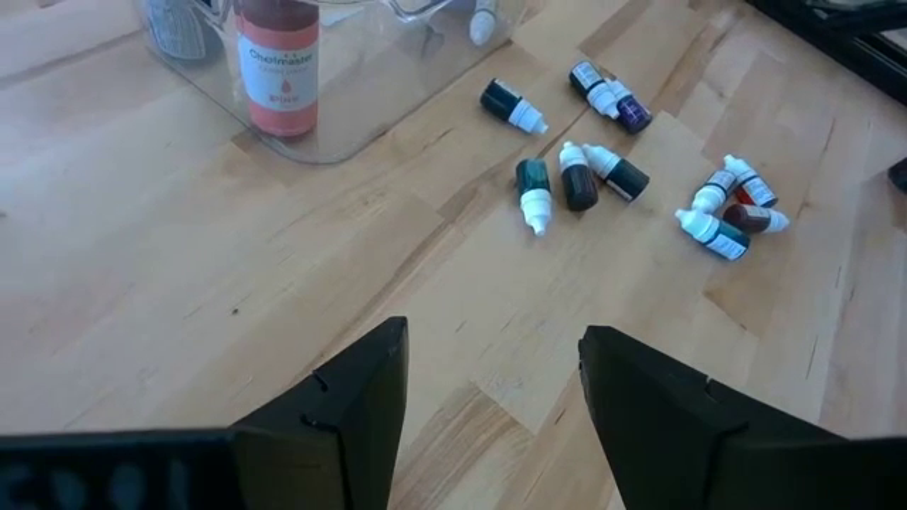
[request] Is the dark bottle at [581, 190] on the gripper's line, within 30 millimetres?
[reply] nope
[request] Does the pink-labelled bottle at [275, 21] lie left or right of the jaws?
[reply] left
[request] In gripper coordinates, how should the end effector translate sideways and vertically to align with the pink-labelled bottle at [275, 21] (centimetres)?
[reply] left: 8.8 centimetres and up: 8.4 centimetres
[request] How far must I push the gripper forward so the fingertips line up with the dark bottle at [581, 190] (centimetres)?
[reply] approx. 17.8 centimetres
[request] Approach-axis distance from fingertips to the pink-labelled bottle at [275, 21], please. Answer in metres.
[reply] approx. 0.120 metres
